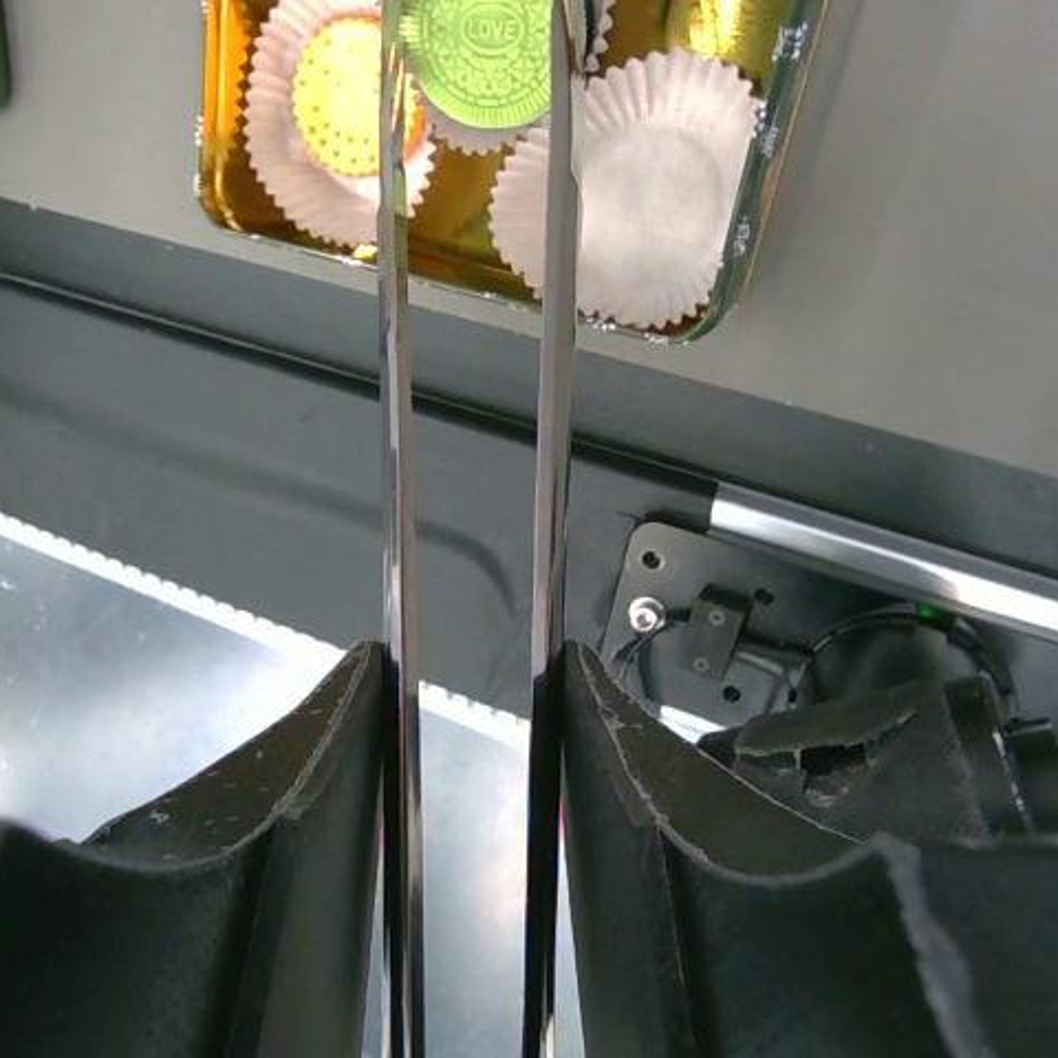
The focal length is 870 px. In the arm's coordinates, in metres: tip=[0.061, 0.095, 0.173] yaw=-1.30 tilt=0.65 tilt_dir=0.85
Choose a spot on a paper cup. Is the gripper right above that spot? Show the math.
Paper cup: pixel (671, 120)
Spot straight below the gripper: (676, 436)
Gap right in the picture ≈ -0.003 m
Gap up in the picture ≈ 0.100 m
Picture right, in the arm's axes = (cos(yaw), sin(yaw)) = (cos(-1.30), sin(-1.30)) = (0.267, -0.964)
Picture up, in the arm's axes = (-sin(yaw), cos(yaw)) = (0.964, 0.267)
Move = gap right × picture right + gap up × picture up = -0.003 × (0.267, -0.964) + 0.100 × (0.964, 0.267) = (0.096, 0.030) m
Target = tip + move = (0.061, 0.095) + (0.096, 0.030) = (0.157, 0.125) m
Length of the move = √(0.096² + 0.030²) = 0.101 m
Lined up (within 0.02 m)? 0.101 ≥ 0.02, so no
